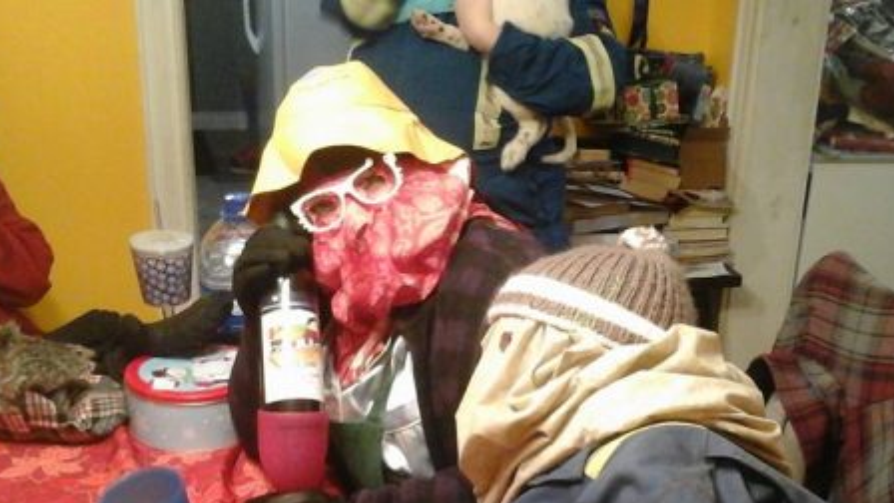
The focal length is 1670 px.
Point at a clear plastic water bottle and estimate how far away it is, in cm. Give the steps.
Position in the image: (226, 252)
Edges: (222, 332), (230, 192)
Size in pixels = √((230 - 222)² + (332 - 192)²) = 140 px
Actual size ≈ 21.1 cm
Depth = focal length × actual size / size in pixels = 1670 × 21.1 / 140 = 251.7 cm
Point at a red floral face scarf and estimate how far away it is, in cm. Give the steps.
Position in the image: (382, 244)
Edges: (336, 372), (422, 162)
Size in pixels = √((422 - 336)² + (372 - 162)²) = 227 px
Actual size ≈ 29.6 cm
Depth = focal length × actual size / size in pixels = 1670 × 29.6 / 227 = 217.8 cm
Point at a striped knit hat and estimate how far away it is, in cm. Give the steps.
Position in the image: (601, 292)
Edges: (497, 294), (691, 294)
Size in pixels = 691 - 497 = 194 px
Actual size ≈ 21.9 cm
Depth = focal length × actual size / size in pixels = 1670 × 21.9 / 194 = 188.5 cm
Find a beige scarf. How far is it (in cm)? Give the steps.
Position in the image: (591, 402)
Edges: (455, 422), (751, 382)
Size in pixels = √((751 - 455)² + (422 - 382)²) = 299 px
Actual size ≈ 31.9 cm
Depth = focal length × actual size / size in pixels = 1670 × 31.9 / 299 = 178.2 cm
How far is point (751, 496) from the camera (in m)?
1.664
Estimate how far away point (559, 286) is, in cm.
188.4
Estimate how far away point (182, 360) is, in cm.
233.0
